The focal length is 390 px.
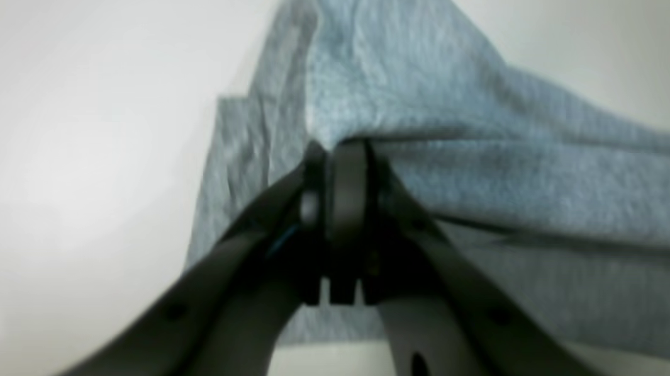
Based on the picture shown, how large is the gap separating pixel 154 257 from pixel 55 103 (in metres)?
0.079

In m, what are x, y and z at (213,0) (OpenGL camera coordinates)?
(-0.054, 0.083, -0.172)

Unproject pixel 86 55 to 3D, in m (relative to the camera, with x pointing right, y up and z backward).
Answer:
(-0.106, 0.057, -0.166)

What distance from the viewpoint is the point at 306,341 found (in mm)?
199

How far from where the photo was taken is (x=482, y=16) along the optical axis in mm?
192

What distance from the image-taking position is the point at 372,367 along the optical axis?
208mm

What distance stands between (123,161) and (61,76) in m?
0.042

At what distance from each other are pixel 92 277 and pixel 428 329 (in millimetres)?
169

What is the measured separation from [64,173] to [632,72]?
295mm

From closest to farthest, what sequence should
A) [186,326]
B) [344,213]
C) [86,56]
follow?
[186,326], [344,213], [86,56]

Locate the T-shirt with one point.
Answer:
(523, 209)

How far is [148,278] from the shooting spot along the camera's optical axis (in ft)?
0.605

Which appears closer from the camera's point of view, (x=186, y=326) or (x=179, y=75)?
(x=186, y=326)

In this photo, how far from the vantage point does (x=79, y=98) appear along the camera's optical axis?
16.8cm

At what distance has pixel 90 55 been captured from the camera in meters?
0.166

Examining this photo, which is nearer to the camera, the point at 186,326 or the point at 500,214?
the point at 186,326

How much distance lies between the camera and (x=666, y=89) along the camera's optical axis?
216 millimetres

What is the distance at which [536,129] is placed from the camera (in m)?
0.183
